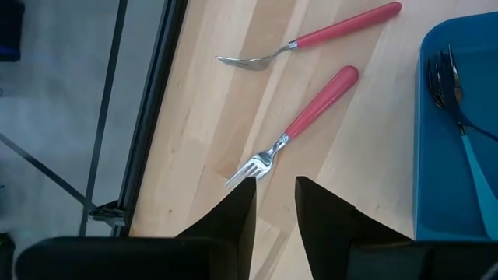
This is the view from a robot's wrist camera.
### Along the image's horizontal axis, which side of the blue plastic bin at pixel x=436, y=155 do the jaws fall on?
left

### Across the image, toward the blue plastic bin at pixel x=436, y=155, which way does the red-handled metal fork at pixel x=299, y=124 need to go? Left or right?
right

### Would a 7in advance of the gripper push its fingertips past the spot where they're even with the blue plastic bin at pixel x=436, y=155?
Yes

